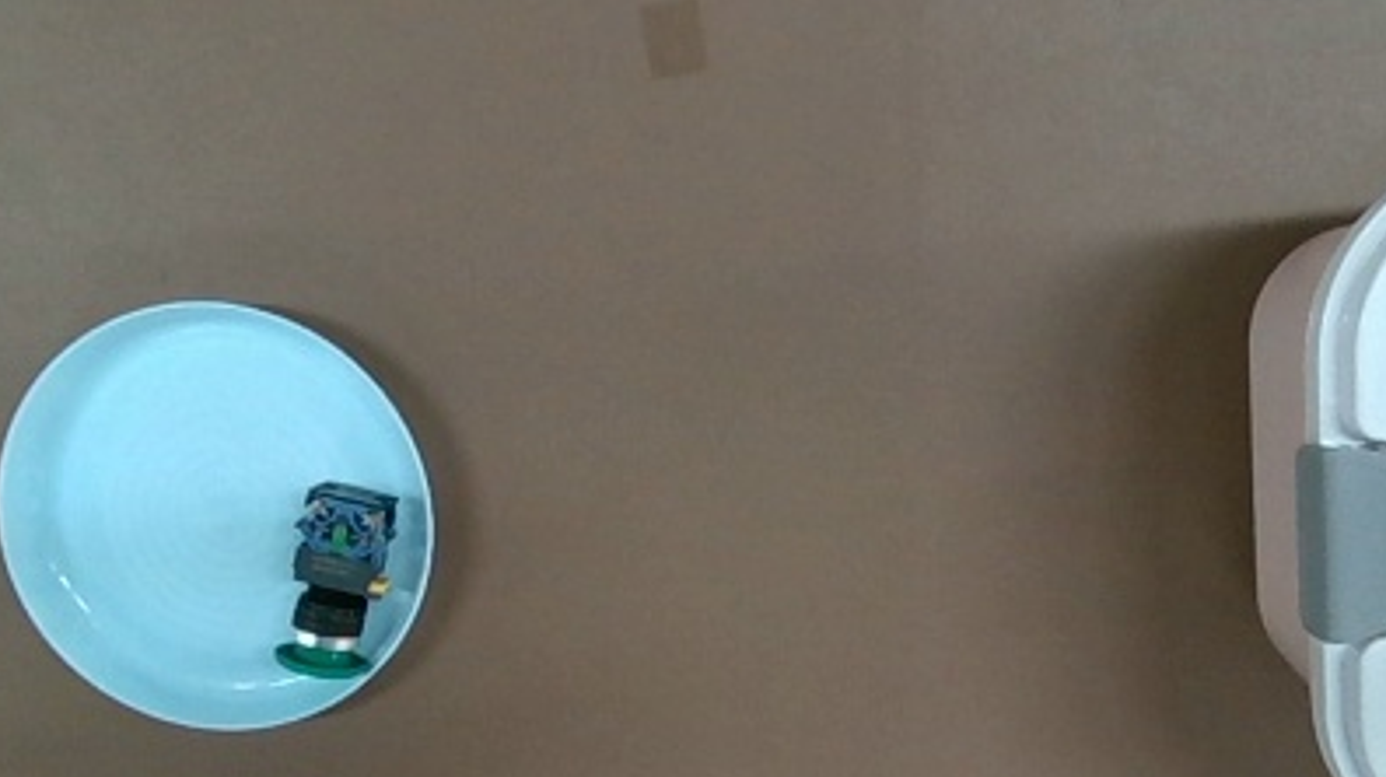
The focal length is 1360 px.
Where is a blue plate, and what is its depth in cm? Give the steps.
Location: (169, 442)
Edges: (215, 306), (215, 726)
Size in the image = 726 - 306 = 420 px
Actual size ≈ 18.1 cm
Distance from the camera = focal length * actual size / size in the image = 1360 * 18.1 / 420 = 58.6 cm
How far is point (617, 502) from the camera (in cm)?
58.6
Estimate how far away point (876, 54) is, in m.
0.550
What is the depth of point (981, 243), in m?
0.564
